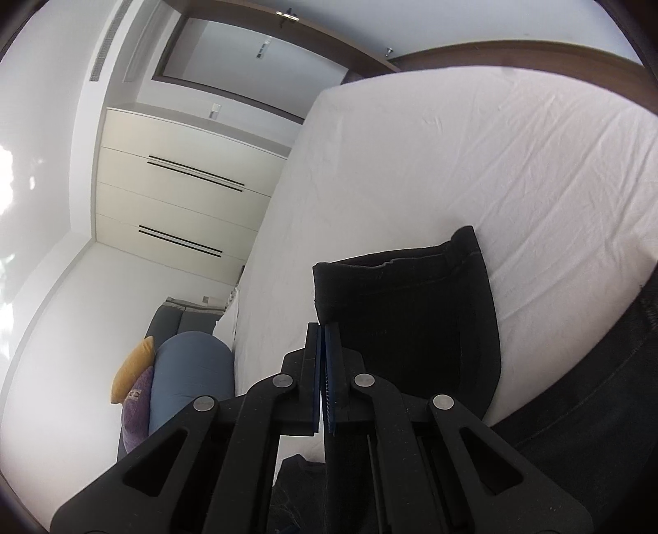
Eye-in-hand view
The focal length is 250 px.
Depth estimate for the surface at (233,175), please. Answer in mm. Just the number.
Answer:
2648
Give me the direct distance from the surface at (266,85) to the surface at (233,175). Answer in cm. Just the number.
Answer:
159.9
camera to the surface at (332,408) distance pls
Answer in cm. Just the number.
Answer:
7.2
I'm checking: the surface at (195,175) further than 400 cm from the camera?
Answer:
No
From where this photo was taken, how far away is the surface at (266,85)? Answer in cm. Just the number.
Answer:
288.0
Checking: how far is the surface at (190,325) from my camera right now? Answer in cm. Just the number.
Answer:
225.7
